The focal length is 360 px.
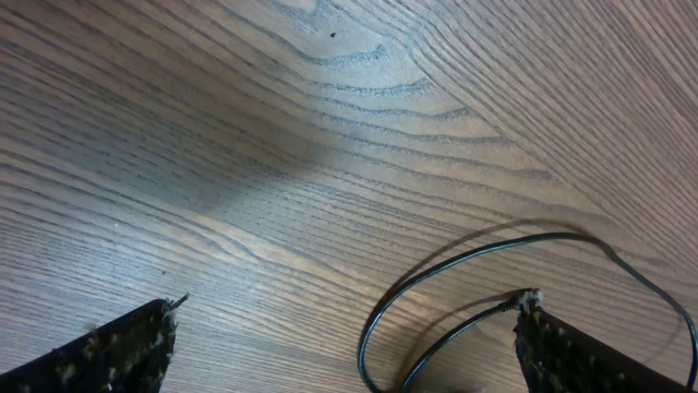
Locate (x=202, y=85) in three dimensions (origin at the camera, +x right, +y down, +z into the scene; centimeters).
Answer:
(-6.8, -5.1, 16.1)

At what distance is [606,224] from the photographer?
0.905ft

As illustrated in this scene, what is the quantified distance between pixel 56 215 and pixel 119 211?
0.027m

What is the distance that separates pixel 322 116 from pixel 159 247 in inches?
4.39

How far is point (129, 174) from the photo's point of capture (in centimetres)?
16.9

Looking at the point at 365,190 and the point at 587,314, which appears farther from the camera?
the point at 587,314

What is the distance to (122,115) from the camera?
158 millimetres

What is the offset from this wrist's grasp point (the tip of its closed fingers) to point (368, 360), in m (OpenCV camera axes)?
(0.014, 0.092, 0.176)

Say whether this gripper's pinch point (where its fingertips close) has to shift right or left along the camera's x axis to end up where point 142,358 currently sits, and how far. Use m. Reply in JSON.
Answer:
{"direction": "left", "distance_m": 0.047}

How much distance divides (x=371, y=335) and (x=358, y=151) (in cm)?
14.3

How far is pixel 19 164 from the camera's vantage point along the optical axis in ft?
0.511

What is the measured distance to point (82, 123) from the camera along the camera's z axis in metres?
0.155

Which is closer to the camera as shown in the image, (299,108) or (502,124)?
(299,108)

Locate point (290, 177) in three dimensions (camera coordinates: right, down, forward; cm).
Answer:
(-3.3, -1.1, 19.2)

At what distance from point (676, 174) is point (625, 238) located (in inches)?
2.39

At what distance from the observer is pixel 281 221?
0.660ft

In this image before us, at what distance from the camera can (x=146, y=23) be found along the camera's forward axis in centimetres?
14.6

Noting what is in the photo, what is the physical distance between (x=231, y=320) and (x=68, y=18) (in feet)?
0.571

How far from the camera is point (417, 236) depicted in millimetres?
231

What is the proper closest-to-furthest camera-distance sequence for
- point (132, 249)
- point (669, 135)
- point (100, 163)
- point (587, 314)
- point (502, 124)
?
point (100, 163), point (132, 249), point (502, 124), point (669, 135), point (587, 314)

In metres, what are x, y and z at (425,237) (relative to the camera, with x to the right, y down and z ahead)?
(0.049, 0.026, 0.233)

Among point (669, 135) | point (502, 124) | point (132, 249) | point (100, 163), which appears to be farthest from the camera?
point (669, 135)

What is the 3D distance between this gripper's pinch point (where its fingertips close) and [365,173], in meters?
0.117

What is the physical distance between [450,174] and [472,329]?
146 mm

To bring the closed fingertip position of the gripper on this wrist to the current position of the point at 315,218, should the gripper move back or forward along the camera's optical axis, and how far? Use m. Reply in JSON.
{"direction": "forward", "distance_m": 0.111}

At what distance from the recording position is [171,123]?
0.541 ft

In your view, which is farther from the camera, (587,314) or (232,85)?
(587,314)
